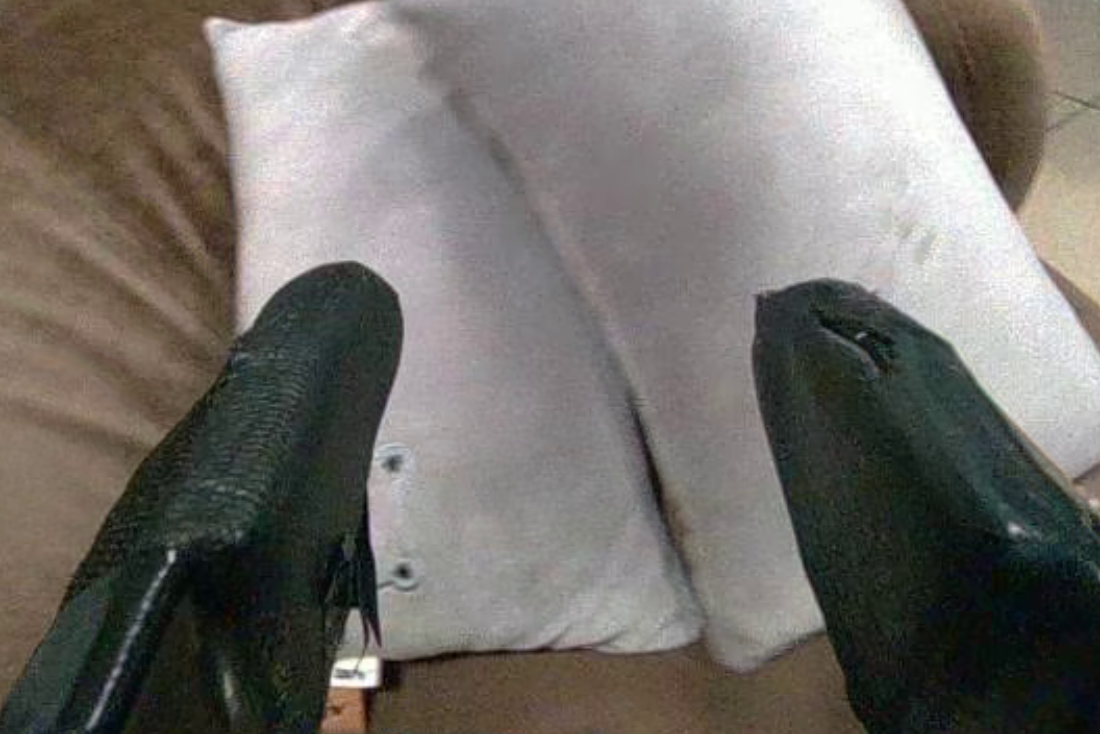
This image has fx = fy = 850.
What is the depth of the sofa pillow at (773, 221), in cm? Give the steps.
True size ≈ 23.3 cm
Edges: (596, 312), (960, 126)
Size in the image = √((960 − 596)² + (312 − 126)²) = 409 px
Depth = focal length × true size ÷ size in the image = 850 × 23.3 ÷ 409 = 48.4 cm
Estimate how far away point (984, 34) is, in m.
0.582
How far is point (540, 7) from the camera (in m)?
0.483
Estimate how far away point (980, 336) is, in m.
0.462
